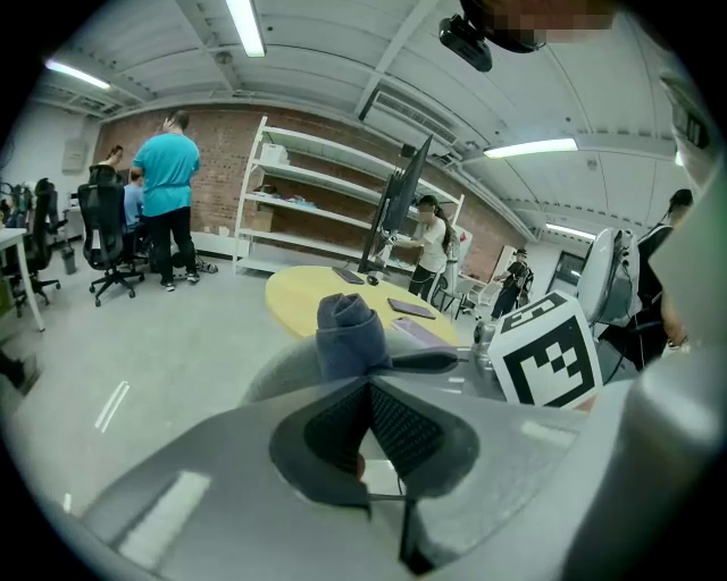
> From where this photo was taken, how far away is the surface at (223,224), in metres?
2.092 m
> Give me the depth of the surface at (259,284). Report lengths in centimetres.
193.1 cm
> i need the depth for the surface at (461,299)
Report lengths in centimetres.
274.7 cm
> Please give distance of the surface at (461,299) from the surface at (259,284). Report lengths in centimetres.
310.5 cm
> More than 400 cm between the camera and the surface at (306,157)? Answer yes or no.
no
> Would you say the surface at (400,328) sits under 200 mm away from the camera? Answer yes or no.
no
